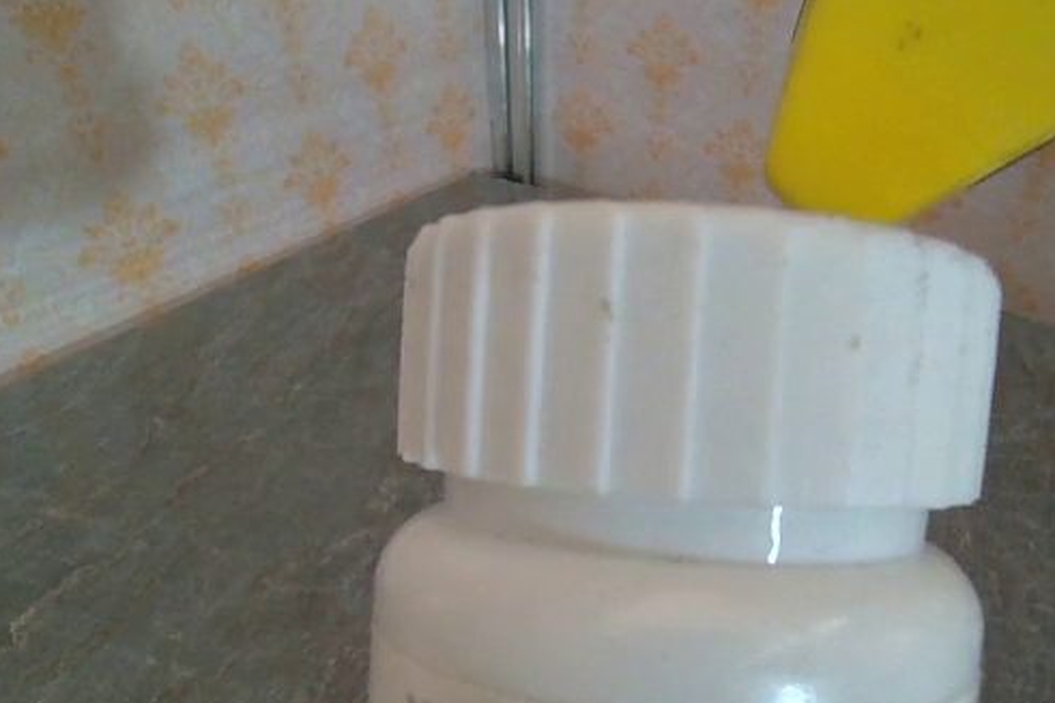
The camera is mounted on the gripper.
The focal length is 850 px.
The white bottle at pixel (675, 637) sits 5.3 centimeters from the camera.
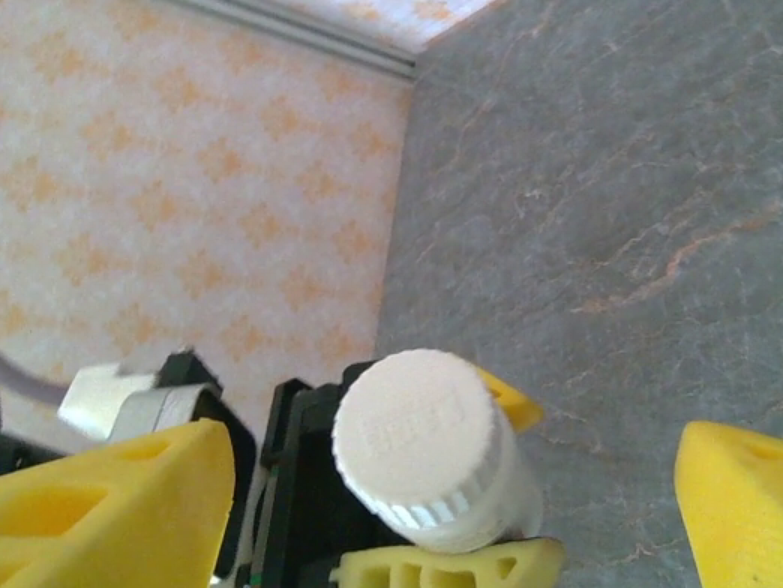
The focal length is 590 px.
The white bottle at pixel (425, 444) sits 14.1 centimeters from the camera.
